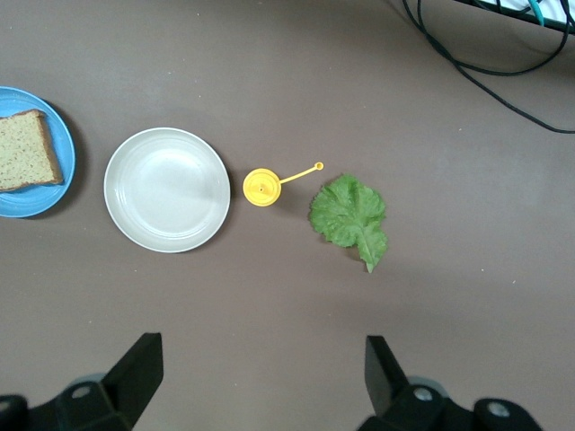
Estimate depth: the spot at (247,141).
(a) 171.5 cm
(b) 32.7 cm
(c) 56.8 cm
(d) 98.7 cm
c
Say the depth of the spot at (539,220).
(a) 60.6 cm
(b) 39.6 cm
a
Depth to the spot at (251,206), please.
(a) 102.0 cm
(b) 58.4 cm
b
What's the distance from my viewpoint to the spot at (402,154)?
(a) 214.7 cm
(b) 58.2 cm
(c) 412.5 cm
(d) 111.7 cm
b
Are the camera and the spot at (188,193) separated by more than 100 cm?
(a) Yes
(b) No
b
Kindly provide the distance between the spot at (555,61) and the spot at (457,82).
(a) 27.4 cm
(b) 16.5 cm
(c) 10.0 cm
b
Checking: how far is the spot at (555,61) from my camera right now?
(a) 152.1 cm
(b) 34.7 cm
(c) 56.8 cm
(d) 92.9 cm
c
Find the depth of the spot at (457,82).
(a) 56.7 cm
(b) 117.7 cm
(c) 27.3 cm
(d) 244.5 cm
a
